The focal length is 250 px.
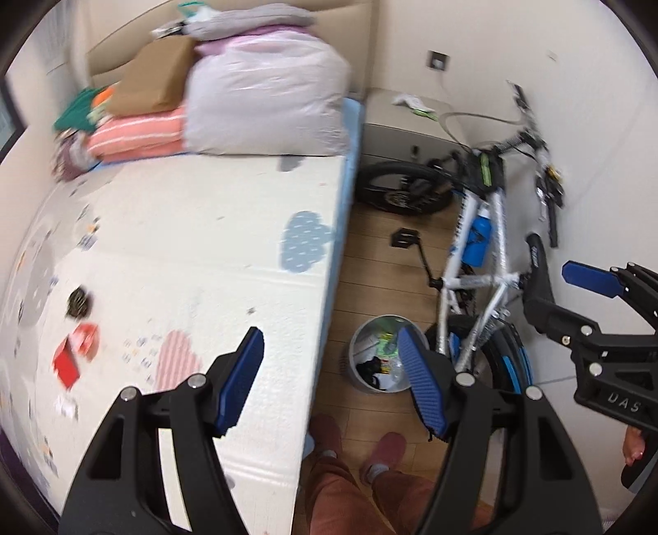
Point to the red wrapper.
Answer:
[76,350]

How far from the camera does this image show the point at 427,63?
0.803 meters

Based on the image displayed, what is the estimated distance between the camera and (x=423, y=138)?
81.7 cm

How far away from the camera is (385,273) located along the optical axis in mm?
1069

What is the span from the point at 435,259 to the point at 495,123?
2.257ft

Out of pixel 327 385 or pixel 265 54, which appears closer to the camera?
pixel 265 54

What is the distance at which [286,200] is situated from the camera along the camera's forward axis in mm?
603

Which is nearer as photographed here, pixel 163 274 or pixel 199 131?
pixel 163 274

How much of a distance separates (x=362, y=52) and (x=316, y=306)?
971 mm

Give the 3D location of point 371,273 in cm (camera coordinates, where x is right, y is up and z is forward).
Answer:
(17.3, -2.9, 106.6)

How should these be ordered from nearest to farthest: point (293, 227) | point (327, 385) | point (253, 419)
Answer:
point (253, 419) → point (293, 227) → point (327, 385)

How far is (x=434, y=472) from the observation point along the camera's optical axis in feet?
2.230

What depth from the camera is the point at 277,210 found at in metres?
0.588

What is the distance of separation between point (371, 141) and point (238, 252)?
0.684 meters

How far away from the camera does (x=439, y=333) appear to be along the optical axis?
27.77 inches

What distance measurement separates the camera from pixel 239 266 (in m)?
0.518

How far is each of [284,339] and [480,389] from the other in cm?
41.4

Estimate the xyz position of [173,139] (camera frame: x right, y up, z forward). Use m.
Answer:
(-0.522, 0.424, 0.642)
